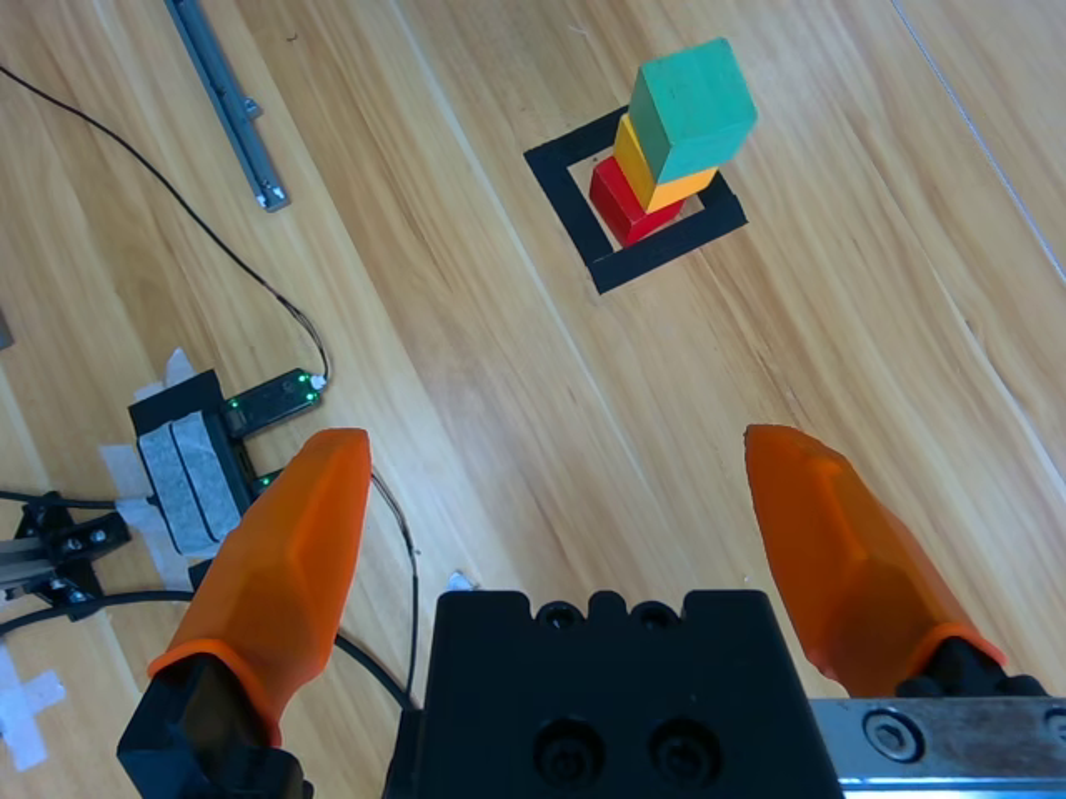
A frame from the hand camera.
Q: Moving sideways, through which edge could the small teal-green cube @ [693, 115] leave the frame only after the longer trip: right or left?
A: left
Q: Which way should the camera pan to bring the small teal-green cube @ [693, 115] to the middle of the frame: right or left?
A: right
